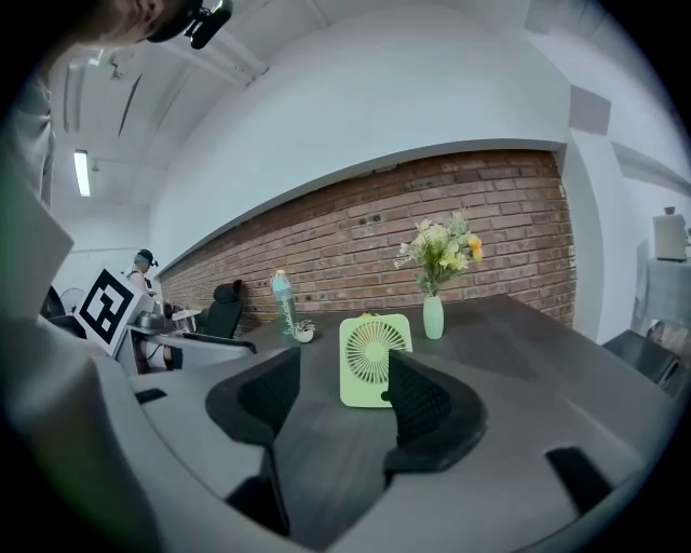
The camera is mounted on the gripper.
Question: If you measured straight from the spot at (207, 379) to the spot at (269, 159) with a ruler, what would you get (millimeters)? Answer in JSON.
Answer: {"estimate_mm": 1105}

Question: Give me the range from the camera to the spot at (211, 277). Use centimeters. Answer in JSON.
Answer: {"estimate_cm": 138.5}

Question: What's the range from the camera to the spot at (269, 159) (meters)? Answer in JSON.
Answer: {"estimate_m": 0.810}

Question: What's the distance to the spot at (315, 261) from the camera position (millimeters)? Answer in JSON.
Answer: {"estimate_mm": 908}

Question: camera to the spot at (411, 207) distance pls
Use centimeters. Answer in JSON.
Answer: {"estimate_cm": 69.7}

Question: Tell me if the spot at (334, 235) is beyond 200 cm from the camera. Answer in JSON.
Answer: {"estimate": false}

